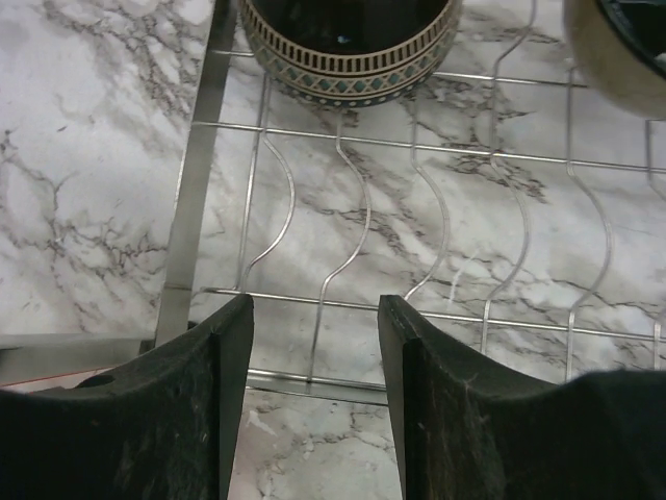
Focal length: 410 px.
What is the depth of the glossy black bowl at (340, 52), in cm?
19.4
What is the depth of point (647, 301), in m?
0.231
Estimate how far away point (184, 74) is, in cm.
26.3
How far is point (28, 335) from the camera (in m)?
0.238
